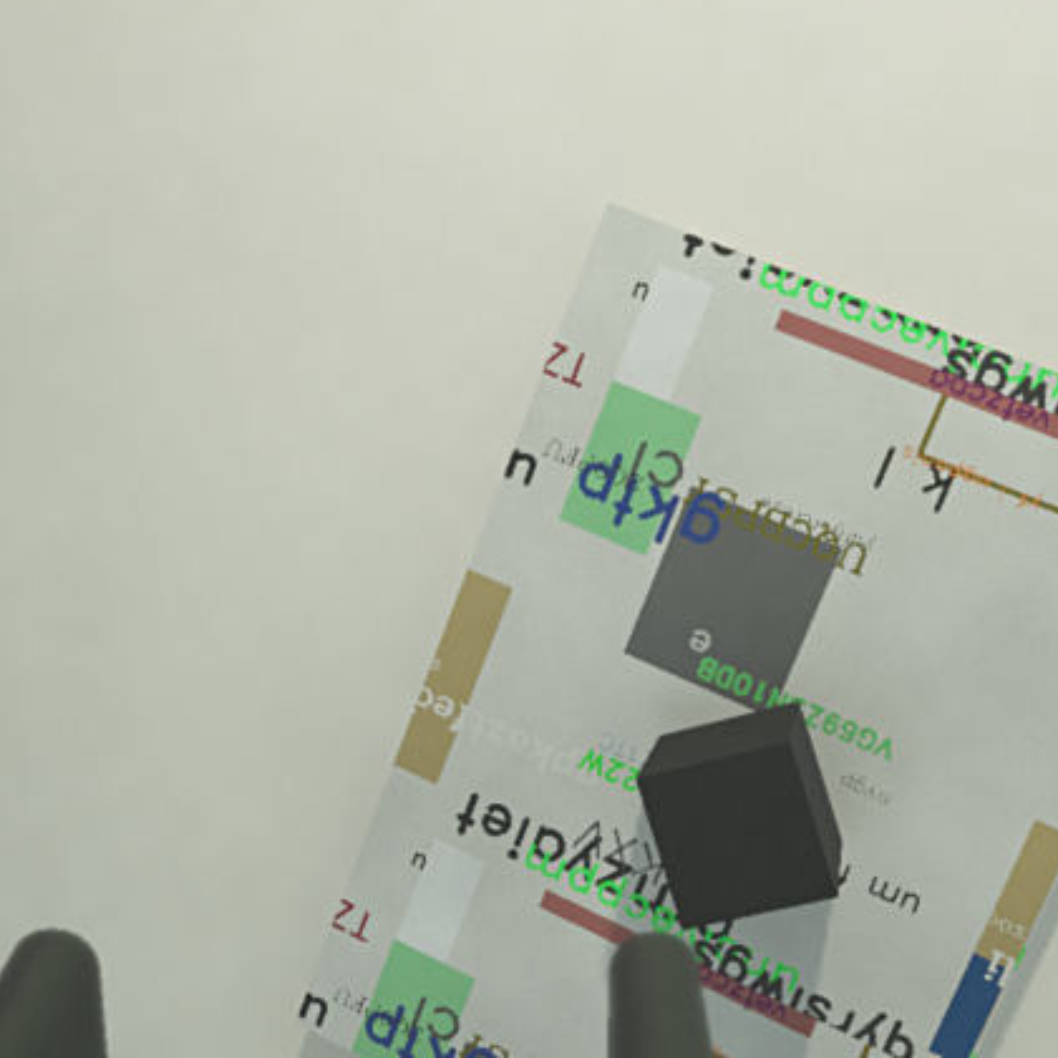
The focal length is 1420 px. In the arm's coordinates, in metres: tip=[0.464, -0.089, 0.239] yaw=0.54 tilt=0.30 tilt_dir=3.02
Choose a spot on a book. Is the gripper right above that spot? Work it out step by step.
Book: at (751, 573)
Going straight down, the gripper lands at: (704, 566)
Gap right in the image ≈ 0.011 m
Gap up in the image ≈ -0.002 m
Image right, in the arm's axes = (cos(yaw), sin(yaw)) = (cos(0.54), sin(0.54)) = (0.858, 0.514)
Image up, in the arm's axes = (-sin(yaw), cos(yaw)) = (-0.514, 0.858)
Move = gap right × image right + gap up × image up = 0.011 × (0.858, 0.514) + (-0.002) × (-0.514, 0.858) = (0.010, 0.004) m
Target = tip + move = (0.464, -0.089) + (0.010, 0.004) = (0.474, -0.085) m
Distance to move = √(0.010² + 0.004²) = 0.011 m
Lined up (within 0.02 m)? 0.011 < 0.02, so yes
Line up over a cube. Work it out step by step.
Cube: at (741, 817)
Going straight down, the gripper lands at: (704, 566)
Gap right in the image ≈ 0.013 m
Gap up in the image ≈ -0.047 m
Image right, in the arm's axes = (cos(yaw), sin(yaw)) = (cos(0.54), sin(0.54)) = (0.858, 0.514)
Image up, in the arm's axes = (-sin(yaw), cos(yaw)) = (-0.514, 0.858)
Move = gap right × image right + gap up × image up = 0.013 × (0.858, 0.514) + (-0.047) × (-0.514, 0.858) = (0.035, -0.034) m
Target = tip + move = (0.464, -0.089) + (0.035, -0.034) = (0.499, -0.123) m
Distance to move = √(0.035² + (-0.034)²) = 0.049 m
Already lined up (within 0.02 m)? 0.049 ≥ 0.02, so no
